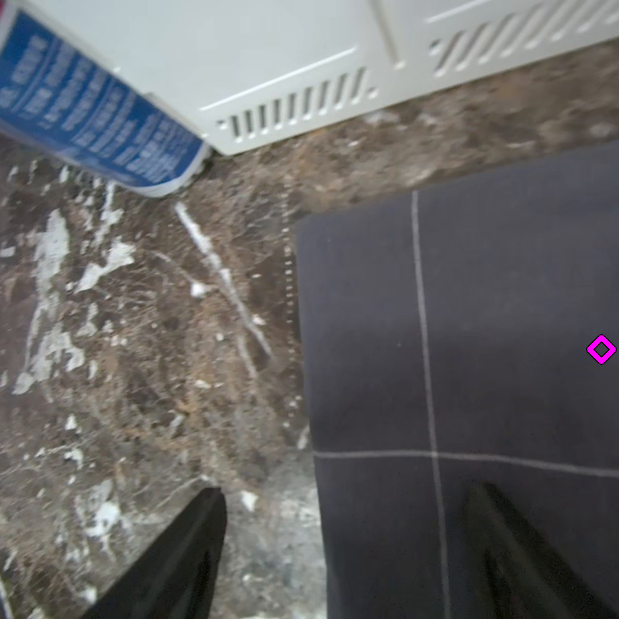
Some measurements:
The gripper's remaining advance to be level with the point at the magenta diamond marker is 0.015 m.
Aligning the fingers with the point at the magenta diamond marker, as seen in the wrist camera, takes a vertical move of 0.039 m up.
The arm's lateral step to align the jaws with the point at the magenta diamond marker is 0.068 m right.
